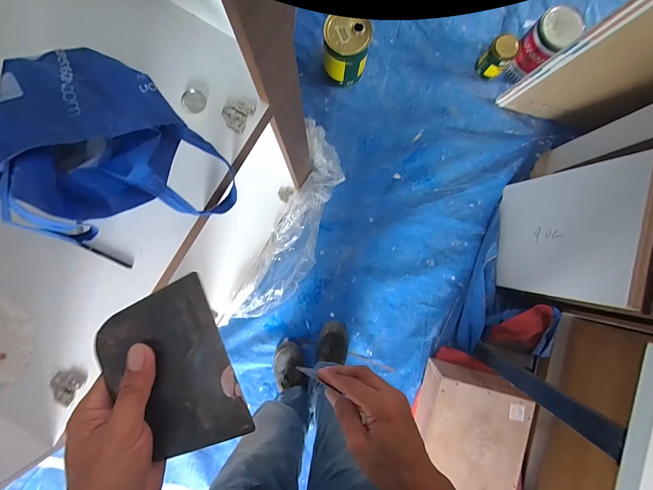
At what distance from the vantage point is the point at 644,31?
79.5cm

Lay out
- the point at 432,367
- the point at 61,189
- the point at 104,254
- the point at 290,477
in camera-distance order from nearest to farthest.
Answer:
the point at 61,189 < the point at 104,254 < the point at 290,477 < the point at 432,367

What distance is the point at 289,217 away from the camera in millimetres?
1120

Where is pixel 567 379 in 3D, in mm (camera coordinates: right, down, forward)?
(837, 468, 1062)

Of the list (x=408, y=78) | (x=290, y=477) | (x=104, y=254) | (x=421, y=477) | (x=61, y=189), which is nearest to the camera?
(x=421, y=477)

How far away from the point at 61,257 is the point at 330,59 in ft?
3.260

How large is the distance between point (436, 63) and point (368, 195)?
59.4 cm

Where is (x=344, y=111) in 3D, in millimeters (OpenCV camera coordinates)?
(69, -522, 1192)

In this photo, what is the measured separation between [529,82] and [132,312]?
1294 mm

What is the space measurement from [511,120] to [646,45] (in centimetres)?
41.4

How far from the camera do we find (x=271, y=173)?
112.3cm

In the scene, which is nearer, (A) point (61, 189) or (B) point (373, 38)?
(A) point (61, 189)

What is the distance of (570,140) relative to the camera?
3.728 ft

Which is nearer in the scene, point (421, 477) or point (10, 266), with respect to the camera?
point (421, 477)

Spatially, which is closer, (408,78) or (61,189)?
(61,189)

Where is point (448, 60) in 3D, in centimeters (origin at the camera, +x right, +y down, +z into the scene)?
(49.0, -73.9, 122.3)

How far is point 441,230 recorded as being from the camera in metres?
1.194

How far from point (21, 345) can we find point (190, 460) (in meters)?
0.876

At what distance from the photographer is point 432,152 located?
47.08 inches

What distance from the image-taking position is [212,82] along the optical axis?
1.769 feet

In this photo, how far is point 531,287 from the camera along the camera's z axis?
1.027m

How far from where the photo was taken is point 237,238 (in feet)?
3.722

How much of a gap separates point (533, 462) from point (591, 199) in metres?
0.907
